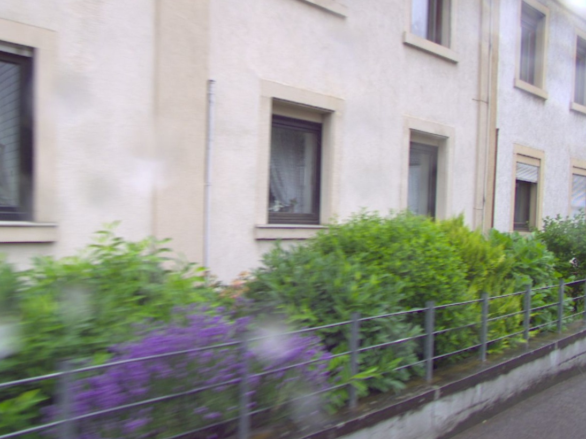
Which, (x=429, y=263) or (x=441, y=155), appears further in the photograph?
(x=441, y=155)

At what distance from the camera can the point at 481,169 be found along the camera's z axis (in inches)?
369

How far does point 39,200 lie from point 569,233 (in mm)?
8127

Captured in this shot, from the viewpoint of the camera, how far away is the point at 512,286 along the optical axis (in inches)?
220

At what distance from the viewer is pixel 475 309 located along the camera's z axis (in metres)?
4.41

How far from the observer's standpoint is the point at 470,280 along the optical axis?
15.5ft

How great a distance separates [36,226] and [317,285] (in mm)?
2248

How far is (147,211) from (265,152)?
82.2 inches

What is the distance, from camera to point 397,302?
4.30 metres

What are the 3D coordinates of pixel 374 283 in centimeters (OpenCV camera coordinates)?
(64, 49, 440)

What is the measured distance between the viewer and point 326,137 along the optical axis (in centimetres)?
678

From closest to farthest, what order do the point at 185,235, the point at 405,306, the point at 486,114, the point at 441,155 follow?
the point at 405,306
the point at 185,235
the point at 441,155
the point at 486,114

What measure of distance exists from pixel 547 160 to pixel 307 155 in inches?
248

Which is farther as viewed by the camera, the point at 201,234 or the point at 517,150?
the point at 517,150

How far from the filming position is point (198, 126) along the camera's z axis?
5184mm

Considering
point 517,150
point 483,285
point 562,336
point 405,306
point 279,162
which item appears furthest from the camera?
point 517,150

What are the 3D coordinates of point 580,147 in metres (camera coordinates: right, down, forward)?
(5.99, -1.43, 12.51)

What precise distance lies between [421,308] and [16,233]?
10.5 ft

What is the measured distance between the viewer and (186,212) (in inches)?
201

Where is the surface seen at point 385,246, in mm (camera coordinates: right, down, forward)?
(755, 220, 4627)

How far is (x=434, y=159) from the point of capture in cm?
884

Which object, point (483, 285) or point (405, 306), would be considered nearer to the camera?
point (405, 306)

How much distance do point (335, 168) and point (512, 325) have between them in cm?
256
